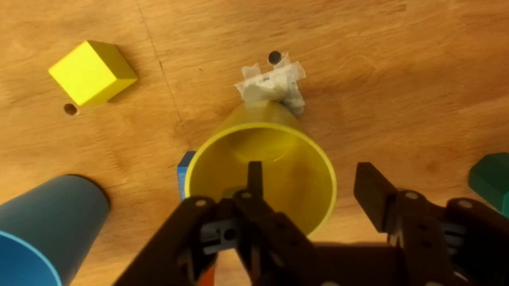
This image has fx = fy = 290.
Would a 8 centimetres slot accommodate the yellow cube at (91, 76) widthwise?
(1) No
(2) Yes
2
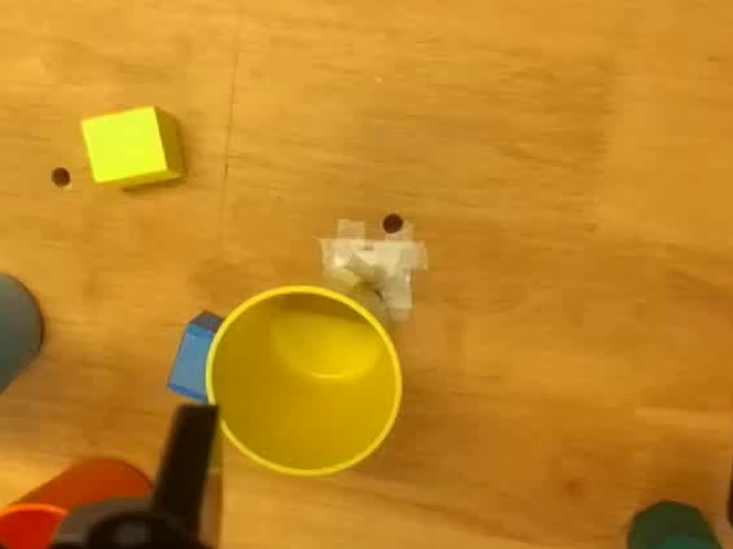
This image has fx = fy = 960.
Would a 6 centimetres slot accommodate the yellow block at (129, 148) widthwise?
(1) No
(2) Yes
2
